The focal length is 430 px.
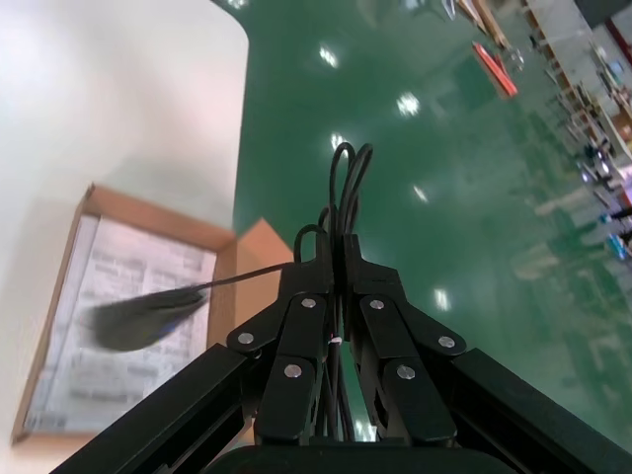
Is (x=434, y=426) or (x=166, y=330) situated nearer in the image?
(x=434, y=426)

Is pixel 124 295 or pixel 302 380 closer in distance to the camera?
pixel 302 380

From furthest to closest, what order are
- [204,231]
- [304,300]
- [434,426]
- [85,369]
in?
[204,231], [85,369], [304,300], [434,426]

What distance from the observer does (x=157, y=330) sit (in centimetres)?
42.9

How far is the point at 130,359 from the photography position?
1.322ft

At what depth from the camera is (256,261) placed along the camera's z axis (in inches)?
19.38

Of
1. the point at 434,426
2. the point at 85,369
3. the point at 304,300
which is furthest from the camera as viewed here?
the point at 85,369

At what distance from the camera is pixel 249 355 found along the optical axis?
0.317 feet

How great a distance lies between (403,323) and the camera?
0.11 metres

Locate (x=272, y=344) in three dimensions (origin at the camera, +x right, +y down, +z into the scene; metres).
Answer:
(-0.010, 0.026, 0.102)

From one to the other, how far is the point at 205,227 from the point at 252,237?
0.06 metres

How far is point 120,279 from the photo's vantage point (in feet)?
1.39

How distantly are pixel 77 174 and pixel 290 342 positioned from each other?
432mm

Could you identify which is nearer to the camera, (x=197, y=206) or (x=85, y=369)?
(x=85, y=369)

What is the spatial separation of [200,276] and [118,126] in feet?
0.66

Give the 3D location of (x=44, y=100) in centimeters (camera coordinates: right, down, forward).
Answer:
(-29.1, -14.7, 45.7)

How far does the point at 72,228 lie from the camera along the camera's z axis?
417 mm

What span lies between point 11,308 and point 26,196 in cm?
11.1

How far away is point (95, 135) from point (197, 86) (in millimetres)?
175

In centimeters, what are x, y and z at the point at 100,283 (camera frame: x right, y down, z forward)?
(-20.9, 4.5, 41.2)

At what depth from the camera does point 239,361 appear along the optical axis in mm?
94

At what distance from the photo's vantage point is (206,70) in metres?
0.62

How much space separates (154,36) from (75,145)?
0.735 ft
